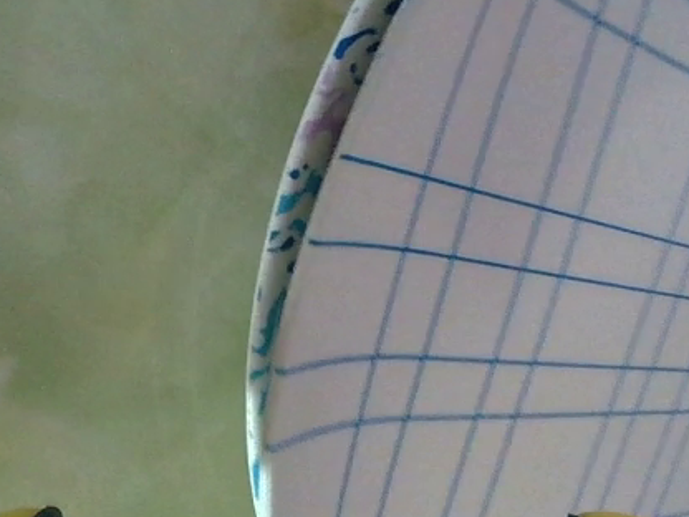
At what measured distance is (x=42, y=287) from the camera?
9.8cm

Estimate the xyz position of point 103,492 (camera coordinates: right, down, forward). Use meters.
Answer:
(-0.043, 0.042, 0.112)

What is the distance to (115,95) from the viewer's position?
0.098 metres

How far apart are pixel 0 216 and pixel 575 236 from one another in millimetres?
113

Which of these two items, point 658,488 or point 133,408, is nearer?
point 133,408

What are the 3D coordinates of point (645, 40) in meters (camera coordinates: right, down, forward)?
(0.061, -0.044, 0.139)

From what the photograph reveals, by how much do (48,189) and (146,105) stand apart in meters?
0.020

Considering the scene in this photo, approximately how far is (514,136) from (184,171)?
62 millimetres

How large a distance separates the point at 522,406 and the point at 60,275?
104 mm

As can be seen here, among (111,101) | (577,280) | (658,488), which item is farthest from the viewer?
(658,488)

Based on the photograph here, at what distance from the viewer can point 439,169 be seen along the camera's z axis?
118 millimetres

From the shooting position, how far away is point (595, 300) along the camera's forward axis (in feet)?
0.506

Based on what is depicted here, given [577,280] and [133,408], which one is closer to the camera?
[133,408]

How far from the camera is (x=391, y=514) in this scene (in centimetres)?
13.3

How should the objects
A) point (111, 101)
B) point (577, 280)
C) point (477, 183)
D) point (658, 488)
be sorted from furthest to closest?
point (658, 488)
point (577, 280)
point (477, 183)
point (111, 101)

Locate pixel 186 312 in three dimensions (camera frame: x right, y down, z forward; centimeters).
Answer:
(-2.8, 0.9, 11.3)

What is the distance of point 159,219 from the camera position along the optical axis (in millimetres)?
106

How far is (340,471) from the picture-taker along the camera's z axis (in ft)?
0.396

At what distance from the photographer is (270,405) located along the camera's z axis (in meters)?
0.107

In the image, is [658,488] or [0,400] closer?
[0,400]

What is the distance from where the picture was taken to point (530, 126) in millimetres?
128

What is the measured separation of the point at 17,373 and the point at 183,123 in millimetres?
48

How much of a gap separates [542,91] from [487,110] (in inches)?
0.56
